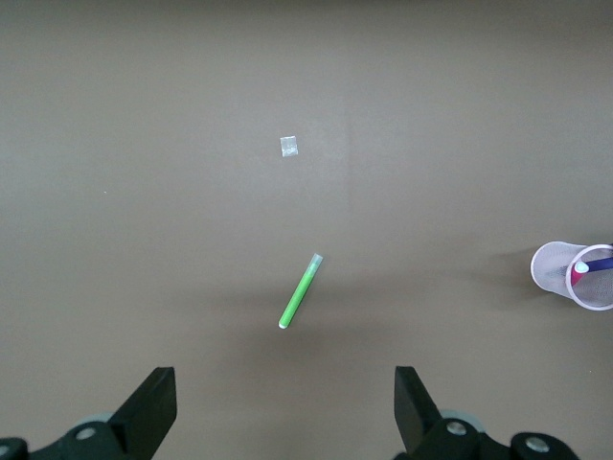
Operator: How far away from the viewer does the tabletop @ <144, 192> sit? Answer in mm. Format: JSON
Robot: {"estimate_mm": 581}
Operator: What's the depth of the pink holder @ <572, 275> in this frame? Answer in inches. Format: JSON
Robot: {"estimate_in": 20.1}
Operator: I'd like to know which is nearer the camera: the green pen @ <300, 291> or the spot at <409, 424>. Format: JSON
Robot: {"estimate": "spot at <409, 424>"}
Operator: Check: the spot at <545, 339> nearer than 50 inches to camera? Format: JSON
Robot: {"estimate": true}
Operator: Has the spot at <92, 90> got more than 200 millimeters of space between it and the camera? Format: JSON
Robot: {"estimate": true}
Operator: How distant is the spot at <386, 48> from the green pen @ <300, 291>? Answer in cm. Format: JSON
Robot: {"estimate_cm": 39.2}
